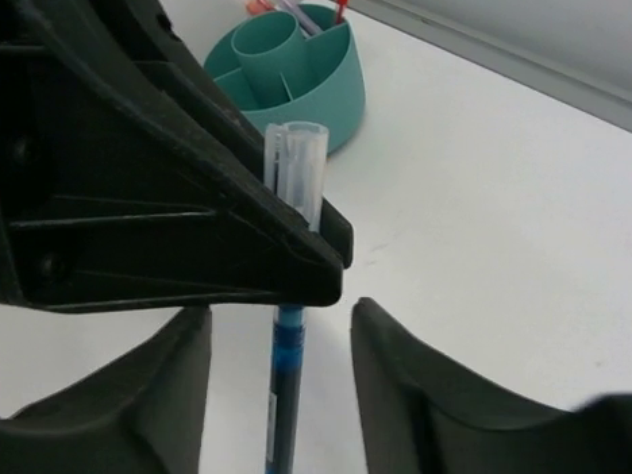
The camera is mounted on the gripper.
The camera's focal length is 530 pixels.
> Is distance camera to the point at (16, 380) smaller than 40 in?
yes
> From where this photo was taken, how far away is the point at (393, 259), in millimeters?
442 mm
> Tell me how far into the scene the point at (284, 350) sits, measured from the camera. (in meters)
0.15 m
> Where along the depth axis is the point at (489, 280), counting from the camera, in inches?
16 in
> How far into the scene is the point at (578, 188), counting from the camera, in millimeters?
434 mm
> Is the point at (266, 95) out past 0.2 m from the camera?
yes
